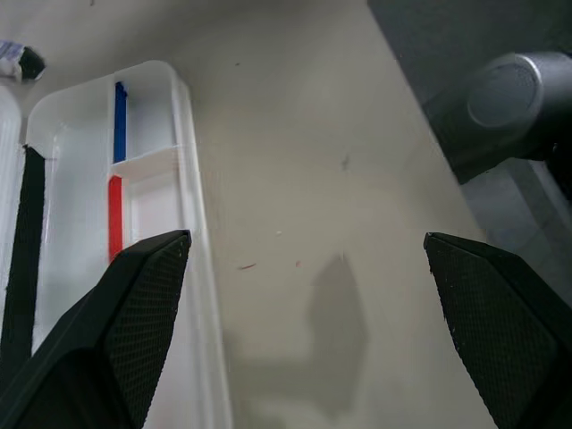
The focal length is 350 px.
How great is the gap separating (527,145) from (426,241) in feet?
0.843

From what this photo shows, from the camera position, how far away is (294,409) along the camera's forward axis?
0.132 metres

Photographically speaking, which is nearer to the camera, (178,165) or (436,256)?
(436,256)

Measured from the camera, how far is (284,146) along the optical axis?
183 millimetres

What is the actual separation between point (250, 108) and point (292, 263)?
93 millimetres

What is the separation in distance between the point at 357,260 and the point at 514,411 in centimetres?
8.9

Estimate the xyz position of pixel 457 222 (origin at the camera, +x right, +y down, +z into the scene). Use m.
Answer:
(0.073, 0.002, 0.149)

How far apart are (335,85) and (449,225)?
97mm

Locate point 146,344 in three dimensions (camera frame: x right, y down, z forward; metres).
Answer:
(-0.028, 0.026, 0.070)

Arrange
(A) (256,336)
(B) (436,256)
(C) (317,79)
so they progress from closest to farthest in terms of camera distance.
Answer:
(B) (436,256) → (A) (256,336) → (C) (317,79)

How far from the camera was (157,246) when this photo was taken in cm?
8.3

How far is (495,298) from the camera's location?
0.230 ft

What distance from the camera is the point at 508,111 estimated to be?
0.959 ft

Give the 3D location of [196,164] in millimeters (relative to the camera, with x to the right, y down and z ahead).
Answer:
(-47, -27, 186)

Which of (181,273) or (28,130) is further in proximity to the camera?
(28,130)

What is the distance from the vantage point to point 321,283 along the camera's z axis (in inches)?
5.91

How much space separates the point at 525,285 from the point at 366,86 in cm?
14.8

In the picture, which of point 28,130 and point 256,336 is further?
point 28,130

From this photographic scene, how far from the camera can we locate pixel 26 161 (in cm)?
20.4

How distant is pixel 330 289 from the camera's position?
0.148 meters

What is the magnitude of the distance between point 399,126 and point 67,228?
179mm

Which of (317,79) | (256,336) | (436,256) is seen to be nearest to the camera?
(436,256)

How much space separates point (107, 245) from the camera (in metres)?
0.172
